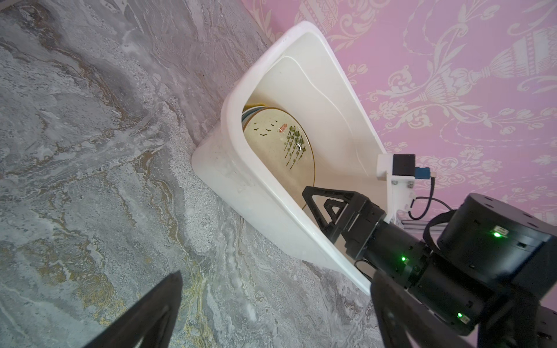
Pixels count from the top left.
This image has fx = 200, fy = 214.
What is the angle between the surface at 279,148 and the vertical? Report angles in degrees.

77

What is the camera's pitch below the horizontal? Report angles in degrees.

48

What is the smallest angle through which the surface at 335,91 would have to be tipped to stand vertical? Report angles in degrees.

6

